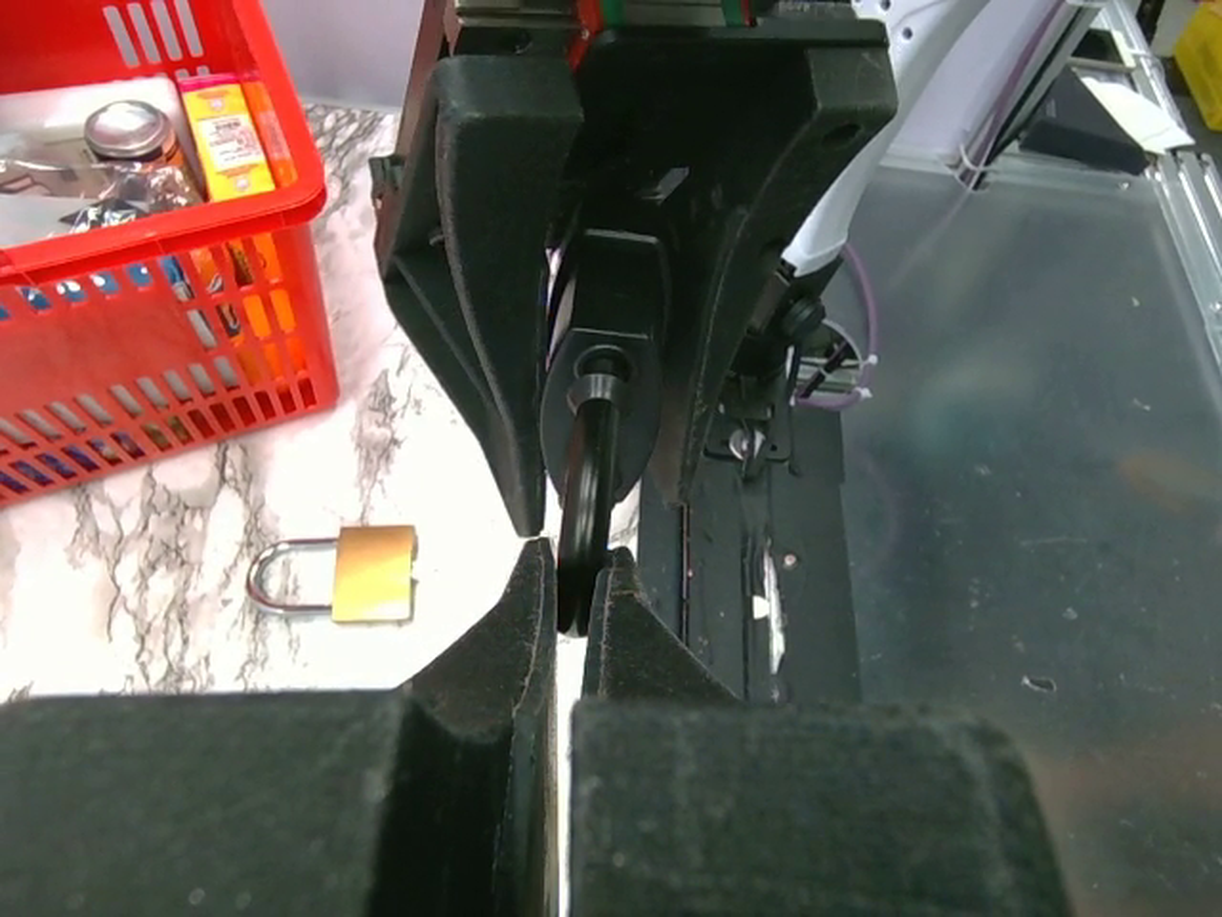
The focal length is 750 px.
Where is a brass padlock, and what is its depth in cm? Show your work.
Pixel: (375, 554)
Edges: (249, 574), (411, 574)
Apparent size = 411 - 249 = 162 px
Actual size ≈ 11.0 cm
Distance = focal length × actual size / apparent size = 750 × 11.0 / 162 = 50.9 cm
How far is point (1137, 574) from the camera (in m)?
0.583
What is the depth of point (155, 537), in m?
0.510
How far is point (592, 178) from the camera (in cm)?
16.6
